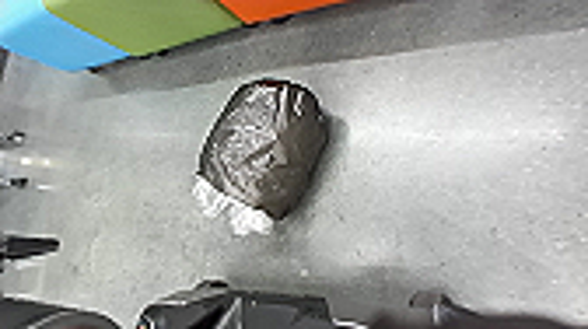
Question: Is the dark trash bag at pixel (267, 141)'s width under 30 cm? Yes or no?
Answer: yes

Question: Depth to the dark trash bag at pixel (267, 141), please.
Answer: 74 cm

